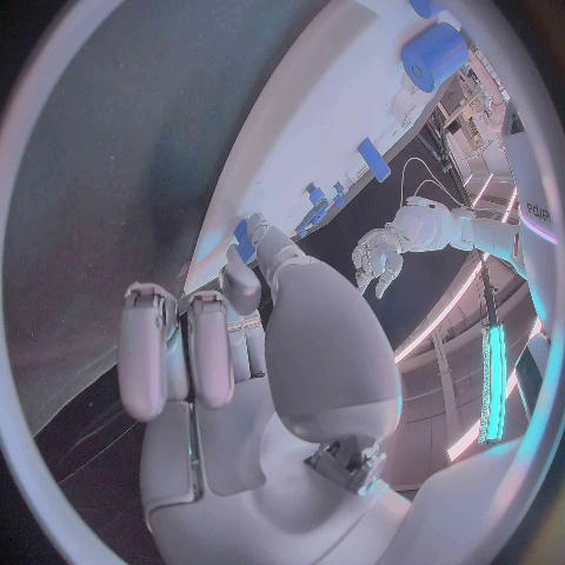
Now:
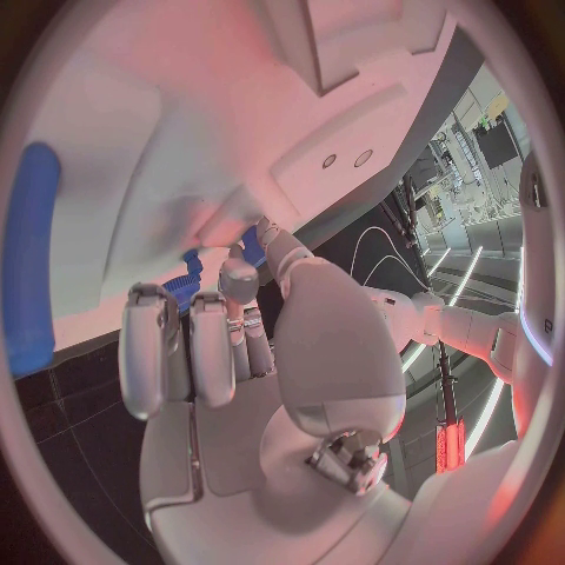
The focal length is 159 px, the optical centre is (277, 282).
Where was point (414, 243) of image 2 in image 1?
[450, 167]
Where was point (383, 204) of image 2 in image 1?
[418, 137]
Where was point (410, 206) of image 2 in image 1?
[441, 136]
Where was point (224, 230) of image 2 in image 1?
[355, 168]
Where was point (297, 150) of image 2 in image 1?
[385, 133]
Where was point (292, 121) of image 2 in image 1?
[387, 126]
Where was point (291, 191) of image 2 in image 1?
[379, 148]
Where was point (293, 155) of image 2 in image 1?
[383, 135]
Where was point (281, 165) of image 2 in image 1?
[379, 139]
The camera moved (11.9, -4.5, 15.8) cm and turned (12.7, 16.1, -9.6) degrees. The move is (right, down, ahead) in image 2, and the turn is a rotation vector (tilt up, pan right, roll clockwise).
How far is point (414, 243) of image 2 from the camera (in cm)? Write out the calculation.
Same point in image 1: (450, 167)
Lens distortion: too large to triangulate
Estimated depth ~ 50.5 cm
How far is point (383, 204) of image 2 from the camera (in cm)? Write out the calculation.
Same point in image 1: (418, 137)
Lens distortion: too large to triangulate
Estimated depth ~ 54.3 cm
